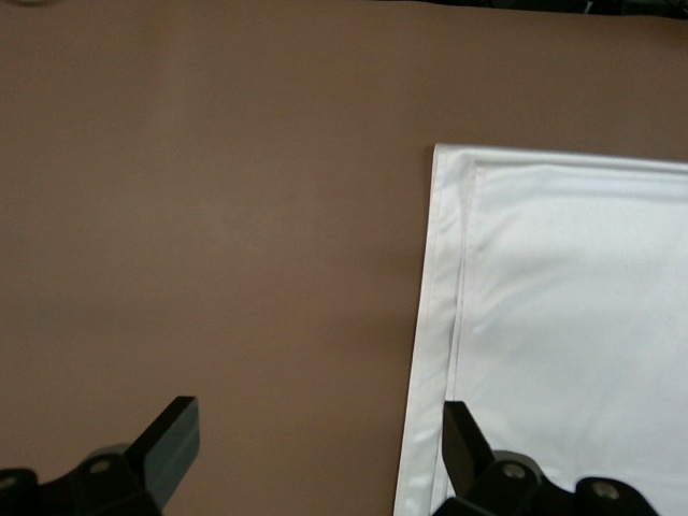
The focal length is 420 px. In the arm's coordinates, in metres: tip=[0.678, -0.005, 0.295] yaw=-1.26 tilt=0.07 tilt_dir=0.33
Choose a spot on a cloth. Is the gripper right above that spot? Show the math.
Cloth: at (553, 321)
Where the gripper would land: (339, 313)
Error right in the image ≈ 0.239 m
Error up in the image ≈ -0.014 m
Image right, in the arm's axes = (cos(yaw), sin(yaw)) = (cos(-1.26), sin(-1.26)) = (0.306, -0.952)
Image up, in the arm's axes = (-sin(yaw), cos(yaw)) = (0.952, 0.306)
Move = error right * image right + error up * image up = 0.239 * (0.306, -0.952) + (-0.014) * (0.952, 0.306) = (0.060, -0.232) m
Target = tip + move = (0.678, -0.005) + (0.060, -0.232) = (0.738, -0.237) m
Length of the move = sqrt(0.060^2 + (-0.232)^2) = 0.240 m
Lined up (within 0.02 m)? 0.240 >= 0.02, so no
